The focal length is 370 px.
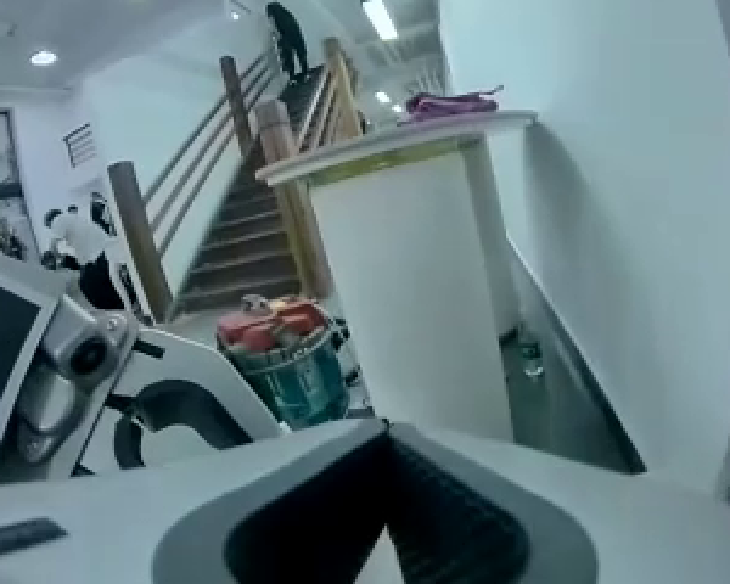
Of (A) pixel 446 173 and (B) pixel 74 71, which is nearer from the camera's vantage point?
(A) pixel 446 173

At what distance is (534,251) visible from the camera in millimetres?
1312

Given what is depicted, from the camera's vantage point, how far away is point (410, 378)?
61.7 cm

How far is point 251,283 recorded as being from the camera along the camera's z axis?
2.700 meters

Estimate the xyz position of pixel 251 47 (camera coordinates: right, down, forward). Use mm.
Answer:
(-1708, -3438, 4481)

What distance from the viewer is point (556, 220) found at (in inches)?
35.82

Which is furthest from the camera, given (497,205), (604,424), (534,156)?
(497,205)

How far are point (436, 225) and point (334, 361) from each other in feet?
1.860

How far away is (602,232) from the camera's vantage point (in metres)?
0.595

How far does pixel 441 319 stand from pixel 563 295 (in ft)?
2.029

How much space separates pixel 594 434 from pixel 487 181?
2.553ft

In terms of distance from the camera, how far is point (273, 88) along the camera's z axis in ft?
15.882

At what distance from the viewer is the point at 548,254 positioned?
3.562 feet

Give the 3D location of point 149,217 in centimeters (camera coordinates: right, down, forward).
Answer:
(-175.0, -54.9, 273.9)

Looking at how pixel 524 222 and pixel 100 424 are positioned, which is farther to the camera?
pixel 524 222

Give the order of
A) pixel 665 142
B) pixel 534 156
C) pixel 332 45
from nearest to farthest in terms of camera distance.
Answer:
pixel 665 142 → pixel 534 156 → pixel 332 45

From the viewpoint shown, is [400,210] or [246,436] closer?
[246,436]

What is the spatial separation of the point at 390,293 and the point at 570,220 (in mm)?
520

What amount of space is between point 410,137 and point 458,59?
8.070 ft

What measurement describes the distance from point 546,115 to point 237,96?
412.6cm

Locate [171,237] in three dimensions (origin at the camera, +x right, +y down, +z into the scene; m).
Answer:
(-1.615, -0.415, 2.886)

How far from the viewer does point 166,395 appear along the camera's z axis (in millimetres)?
183

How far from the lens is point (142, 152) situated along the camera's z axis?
270.8cm
